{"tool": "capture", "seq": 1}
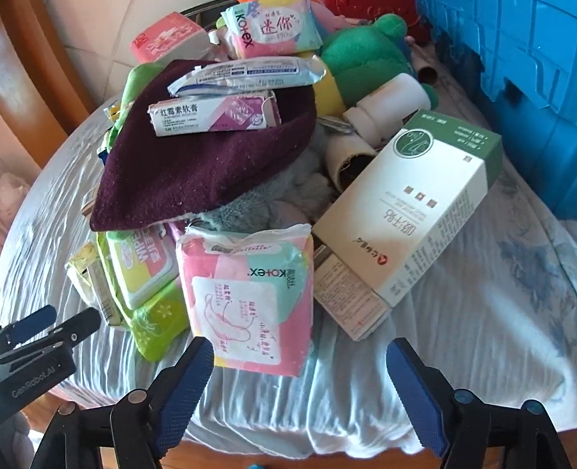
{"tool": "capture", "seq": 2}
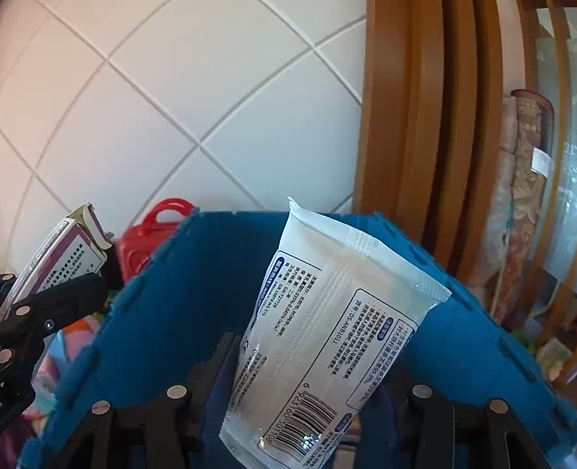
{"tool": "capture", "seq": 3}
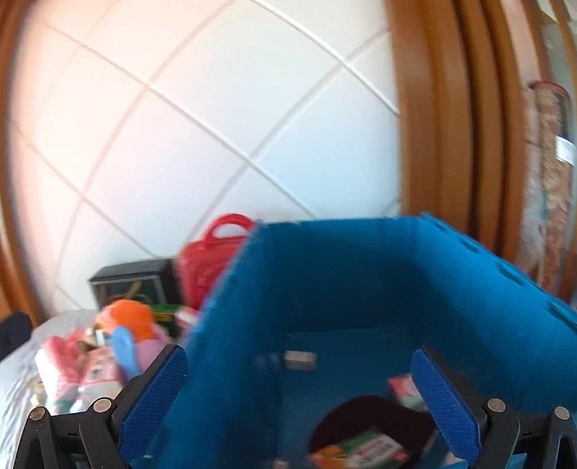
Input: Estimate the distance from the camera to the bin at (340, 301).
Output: 0.63 m.
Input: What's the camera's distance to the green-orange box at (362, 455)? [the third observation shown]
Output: 0.27 m.
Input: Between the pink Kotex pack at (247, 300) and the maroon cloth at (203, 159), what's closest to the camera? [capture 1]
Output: The pink Kotex pack.
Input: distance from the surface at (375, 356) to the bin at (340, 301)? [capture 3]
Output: 0.16 m.
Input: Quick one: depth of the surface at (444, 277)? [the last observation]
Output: 0.45 m.
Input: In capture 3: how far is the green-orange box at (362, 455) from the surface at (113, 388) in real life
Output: 0.41 m.
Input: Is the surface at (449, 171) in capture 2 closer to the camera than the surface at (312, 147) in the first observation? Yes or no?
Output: No.
